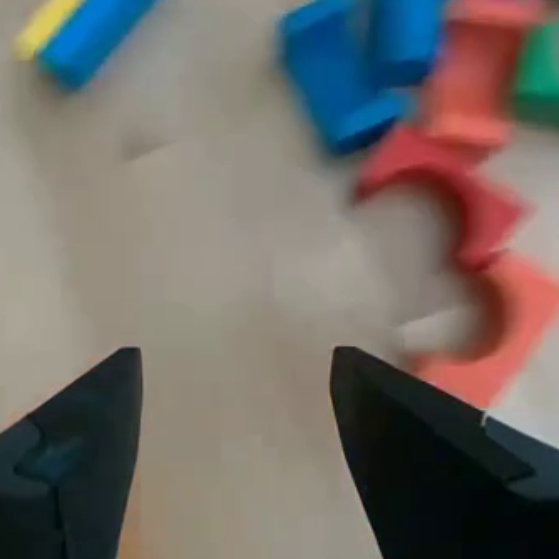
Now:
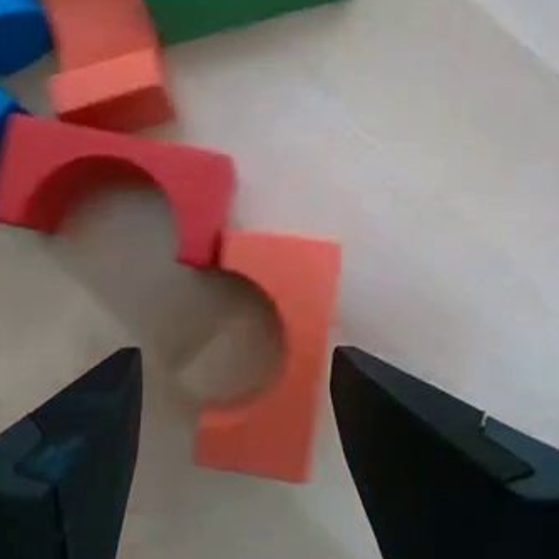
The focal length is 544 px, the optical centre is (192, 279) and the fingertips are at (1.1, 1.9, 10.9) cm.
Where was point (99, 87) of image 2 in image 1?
[462, 131]
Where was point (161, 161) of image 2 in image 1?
[484, 193]
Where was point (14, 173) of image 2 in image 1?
[384, 158]
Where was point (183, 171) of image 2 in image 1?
[495, 205]
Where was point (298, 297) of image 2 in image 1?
[533, 310]
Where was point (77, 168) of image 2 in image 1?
[417, 172]
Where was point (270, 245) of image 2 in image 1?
[530, 272]
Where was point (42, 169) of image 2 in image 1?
[402, 164]
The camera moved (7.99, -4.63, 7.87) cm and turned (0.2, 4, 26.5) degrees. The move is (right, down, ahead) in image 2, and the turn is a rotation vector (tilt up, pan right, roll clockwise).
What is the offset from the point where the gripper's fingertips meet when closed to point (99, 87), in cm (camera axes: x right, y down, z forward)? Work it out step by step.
Match in image 1: (462, 131)
Lens distortion: small
Without the rotation = (462, 131) rotated by (-0.2, -4, -26.5) degrees = (327, 43)
Parallax in x = 327 − 99 = 228 px
Pixels from centre = 327 − 192 = 135 px
Depth = (focal length × move right − pixels from centre × move ahead) ÷ parallax = (544 × 7.99 − 135 × 7.87) ÷ 228 = (4346.56 − 1062.45) ÷ 228 = 3284.11 ÷ 228 = 14.4 cm
Right of the camera = (x − centre x) × depth ÷ focal length = (99 − 192) × 14.4 ÷ 544 = -2.5 cm
Down from the camera = (y − centre y) × depth ÷ focal length = (87 − 279) × 14.4 ÷ 544 = -5.1 cm
From the fingertips = (right, down, depth) − fingertips = (-2.5, -5.1, 14.4) − (1.1, 1.9, 10.9) = (-3.6, -7.0, 3.5) cm
Between the fingers? no
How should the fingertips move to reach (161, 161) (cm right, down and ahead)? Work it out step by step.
Match in image 1: (484, 193)
Lens distortion: small
Without the rotation = (484, 193) rotated by (-0.2, -4, -26.5) degrees = (372, 88)
Parallax in x = 372 − 161 = 211 px
Pixels from centre = 372 − 192 = 180 px
Depth = (focal length × move right − pixels from centre × move ahead) ÷ parallax = (544 × 7.99 − 180 × 7.87) ÷ 211 = (4346.56 − 1416.6) ÷ 211 = 2929.96 ÷ 211 = 13.9 cm
Right of the camera = (x − centre x) × depth ÷ focal length = (161 − 192) × 13.9 ÷ 544 = -0.8 cm
Down from the camera = (y − centre y) × depth ÷ focal length = (161 − 279) × 13.9 ÷ 544 = -3.0 cm
From the fingertips = (right, down, depth) − fingertips = (-0.8, -3.0, 13.9) − (1.1, 1.9, 10.9) = (-1.9, -4.9, 3.0) cm
Between the fingers? no
